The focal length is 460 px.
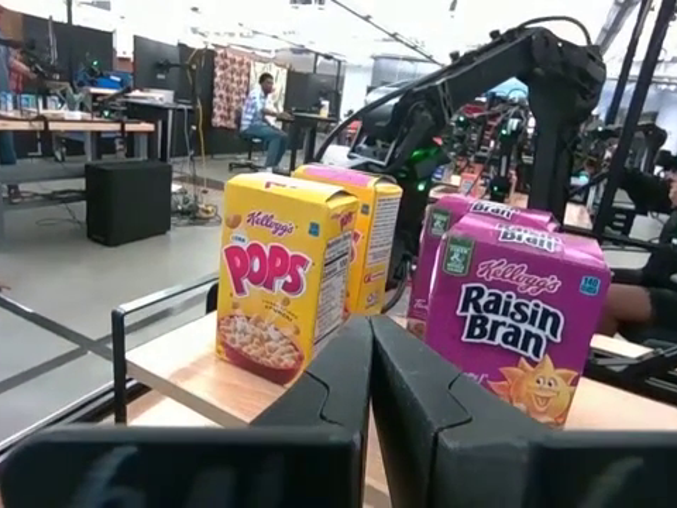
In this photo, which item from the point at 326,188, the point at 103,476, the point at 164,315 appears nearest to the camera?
the point at 103,476

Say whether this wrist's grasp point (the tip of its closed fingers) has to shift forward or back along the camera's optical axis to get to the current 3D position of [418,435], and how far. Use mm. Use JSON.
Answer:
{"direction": "back", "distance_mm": 42}

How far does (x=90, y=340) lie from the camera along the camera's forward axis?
216.8 cm

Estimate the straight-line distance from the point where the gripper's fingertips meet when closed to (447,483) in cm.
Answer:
5.4

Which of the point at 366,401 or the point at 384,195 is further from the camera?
the point at 384,195

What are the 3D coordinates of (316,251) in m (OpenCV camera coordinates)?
(-0.013, -0.001, 0.264)

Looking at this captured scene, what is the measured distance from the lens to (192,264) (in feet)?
10.654

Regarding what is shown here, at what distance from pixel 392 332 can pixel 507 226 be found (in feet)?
0.515

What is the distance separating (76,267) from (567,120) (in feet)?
10.262

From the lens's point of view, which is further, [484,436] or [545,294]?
[545,294]

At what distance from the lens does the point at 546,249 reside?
212 mm

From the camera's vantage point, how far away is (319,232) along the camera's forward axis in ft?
0.856

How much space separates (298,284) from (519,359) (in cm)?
12.8

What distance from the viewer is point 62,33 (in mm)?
3902

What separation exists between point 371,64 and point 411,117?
4.819 m

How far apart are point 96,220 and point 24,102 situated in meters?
0.947

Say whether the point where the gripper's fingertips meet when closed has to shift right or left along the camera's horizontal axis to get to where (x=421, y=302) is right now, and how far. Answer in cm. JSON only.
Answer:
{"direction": "right", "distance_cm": 4.7}

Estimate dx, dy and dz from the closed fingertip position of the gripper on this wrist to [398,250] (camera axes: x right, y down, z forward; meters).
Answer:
(0.061, -0.024, 0.429)

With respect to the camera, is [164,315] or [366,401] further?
[164,315]

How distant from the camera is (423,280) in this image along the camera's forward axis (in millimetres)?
305

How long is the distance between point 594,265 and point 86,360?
7.385ft

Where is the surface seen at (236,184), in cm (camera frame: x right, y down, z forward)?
(-6.3, -4.3, 28.1)

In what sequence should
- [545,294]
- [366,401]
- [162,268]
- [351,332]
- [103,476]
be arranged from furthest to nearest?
[162,268] → [545,294] → [351,332] → [366,401] → [103,476]

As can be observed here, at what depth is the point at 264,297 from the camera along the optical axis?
0.940 feet

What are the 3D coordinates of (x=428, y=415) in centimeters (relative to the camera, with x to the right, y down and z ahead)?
(1.2, 2.2, 6.2)

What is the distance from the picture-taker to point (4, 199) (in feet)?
10.503

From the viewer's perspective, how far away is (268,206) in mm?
272
